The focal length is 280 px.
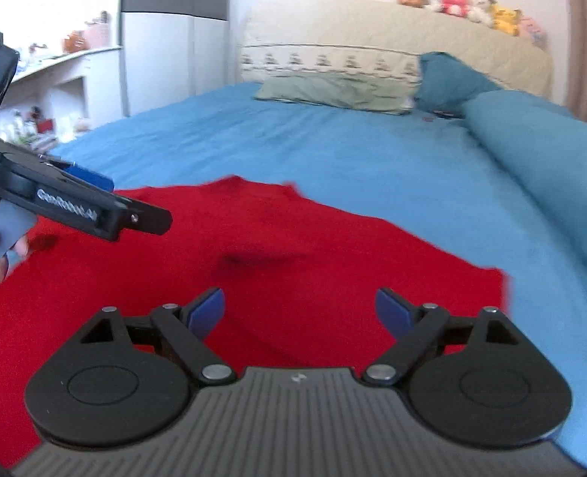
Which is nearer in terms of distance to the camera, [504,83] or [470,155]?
[470,155]

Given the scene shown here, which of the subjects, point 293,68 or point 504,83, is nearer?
point 504,83

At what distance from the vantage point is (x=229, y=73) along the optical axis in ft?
4.814

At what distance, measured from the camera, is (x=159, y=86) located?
1.084m

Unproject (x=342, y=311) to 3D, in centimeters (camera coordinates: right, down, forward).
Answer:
(3.6, 5.4, 19.9)

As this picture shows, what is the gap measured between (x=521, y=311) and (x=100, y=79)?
1295mm

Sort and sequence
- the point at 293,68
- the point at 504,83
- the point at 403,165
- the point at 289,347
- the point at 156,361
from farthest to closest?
the point at 293,68
the point at 504,83
the point at 403,165
the point at 289,347
the point at 156,361

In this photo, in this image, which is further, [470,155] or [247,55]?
[247,55]

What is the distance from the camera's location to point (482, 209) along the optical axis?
13.52 inches

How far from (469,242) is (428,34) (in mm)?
1236

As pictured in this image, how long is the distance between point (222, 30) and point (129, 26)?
75.5 cm

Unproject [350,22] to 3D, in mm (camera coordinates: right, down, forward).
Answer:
(271, -1051, 1044)

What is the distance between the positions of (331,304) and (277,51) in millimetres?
1452

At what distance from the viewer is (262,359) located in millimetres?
165

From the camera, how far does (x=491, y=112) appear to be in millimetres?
548

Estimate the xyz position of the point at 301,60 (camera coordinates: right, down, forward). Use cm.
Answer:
(3.5, -89.6, 120.3)

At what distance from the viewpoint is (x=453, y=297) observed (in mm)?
183

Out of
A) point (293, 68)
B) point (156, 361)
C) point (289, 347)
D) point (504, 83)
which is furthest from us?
point (293, 68)

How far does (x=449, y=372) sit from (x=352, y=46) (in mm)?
1426

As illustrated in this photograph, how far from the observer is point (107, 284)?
0.217 m

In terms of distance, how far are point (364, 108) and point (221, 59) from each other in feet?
3.554

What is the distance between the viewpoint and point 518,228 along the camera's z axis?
0.291 metres

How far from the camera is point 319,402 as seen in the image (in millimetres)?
51
